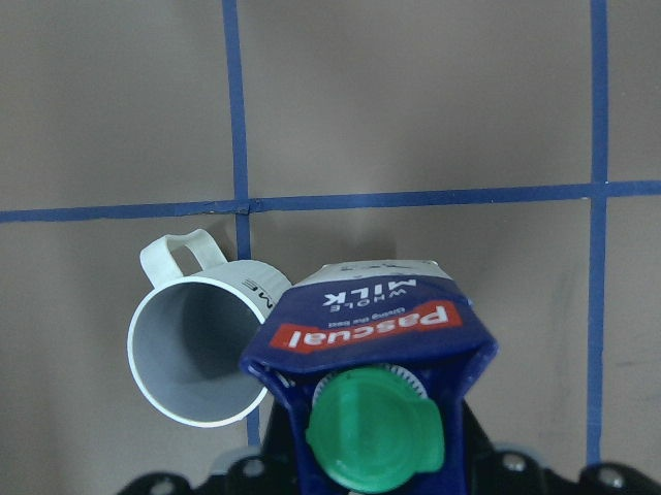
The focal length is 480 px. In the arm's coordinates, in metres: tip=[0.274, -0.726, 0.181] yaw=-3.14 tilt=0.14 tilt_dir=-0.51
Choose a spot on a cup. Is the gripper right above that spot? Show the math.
Cup: pixel (191, 329)
Spot straight below the gripper: (367, 420)
Offset right in the image ~ -0.125 m
Offset up in the image ~ -0.003 m
Image right, in the arm's axes = (cos(yaw), sin(yaw)) = (cos(-3.14), sin(-3.14)) = (-1.000, -0.002)
Image up, in the arm's axes = (-sin(yaw), cos(yaw)) = (0.002, -1.000)
Move = offset right * image right + offset up * image up = -0.125 * (-1.000, -0.002) + (-0.003) * (0.002, -1.000) = (0.125, 0.003) m
Target = tip + move = (0.274, -0.726) + (0.125, 0.003) = (0.399, -0.723) m
Length of the move = sqrt(0.125**2 + 0.003**2) = 0.125 m
Lined up (within 0.02 m)? 0.125 >= 0.02, so no
